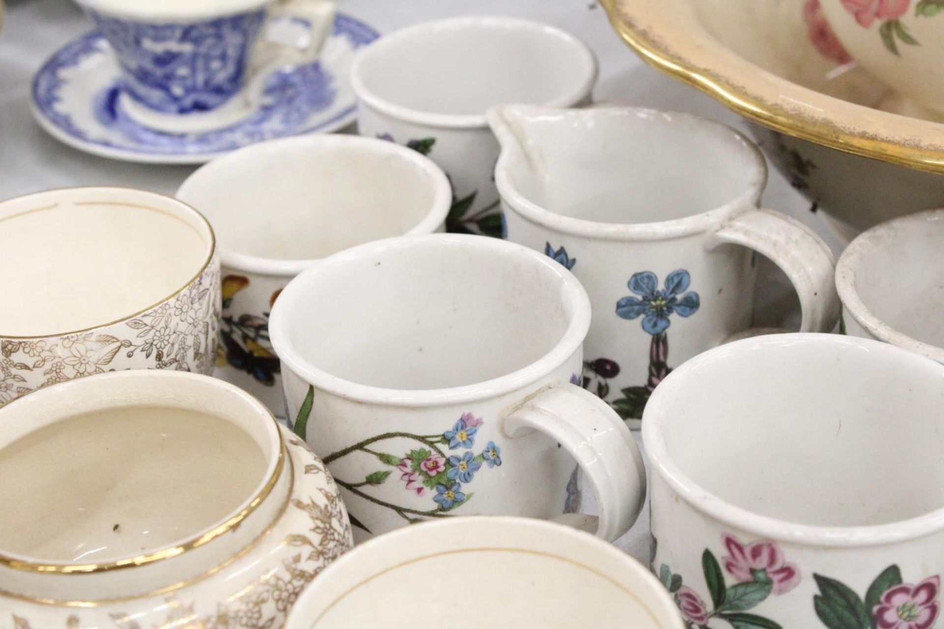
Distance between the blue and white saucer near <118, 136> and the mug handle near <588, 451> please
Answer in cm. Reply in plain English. Close to 30.3 centimetres.
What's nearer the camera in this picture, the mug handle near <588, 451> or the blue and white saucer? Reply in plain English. The mug handle sits closer.
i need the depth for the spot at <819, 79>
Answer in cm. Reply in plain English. The depth is 57.4 centimetres.
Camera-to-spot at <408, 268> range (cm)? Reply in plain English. 48.3 centimetres.
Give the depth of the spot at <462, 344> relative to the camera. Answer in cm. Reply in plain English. Roughly 49.4 centimetres from the viewpoint.
